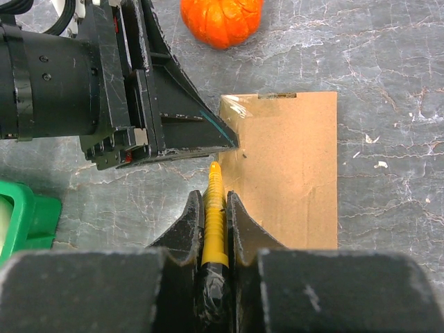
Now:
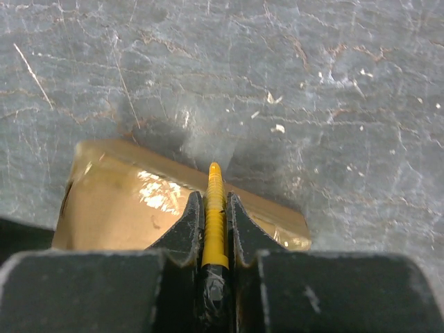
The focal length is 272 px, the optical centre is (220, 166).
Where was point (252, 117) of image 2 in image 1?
[354, 157]
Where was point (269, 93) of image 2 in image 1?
[366, 135]
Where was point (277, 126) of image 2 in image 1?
[380, 163]
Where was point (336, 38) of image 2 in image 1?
[418, 84]
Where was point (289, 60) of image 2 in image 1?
[379, 106]
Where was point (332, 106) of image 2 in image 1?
[429, 139]
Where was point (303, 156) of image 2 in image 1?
[411, 187]
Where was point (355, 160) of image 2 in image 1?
out of view
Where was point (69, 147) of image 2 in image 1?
[175, 202]
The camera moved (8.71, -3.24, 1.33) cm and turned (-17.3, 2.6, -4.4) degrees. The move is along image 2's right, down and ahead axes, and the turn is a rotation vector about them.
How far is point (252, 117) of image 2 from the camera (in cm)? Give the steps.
Match in image 1: (354, 157)
Lens distortion: small
Corrected for the turn = (354, 157) rotated by (17.3, -2.6, 4.4) degrees = (349, 83)
Parallax in x = 349 - 252 = 97 px
Pixels from centre = 349 - 220 = 129 px
Depth = (focal length · move right - pixels from centre · move ahead) / parallax = (272 · 8.71 - 129 · 1.33) / 97 = (2369.12 - 171.57) / 97 = 2197.55 / 97 = 22.7 cm
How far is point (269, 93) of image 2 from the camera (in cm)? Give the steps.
Match in image 1: (366, 135)
Lens distortion: small
Corrected for the turn = (366, 135) rotated by (17.3, -2.6, 4.4) degrees = (366, 60)
Parallax in x = 366 - 269 = 97 px
Pixels from centre = 366 - 220 = 146 px
Depth = (focal length · move right - pixels from centre · move ahead) / parallax = (272 · 8.71 - 146 · 1.33) / 97 = (2369.12 - 194.18) / 97 = 2174.94 / 97 = 22.4 cm
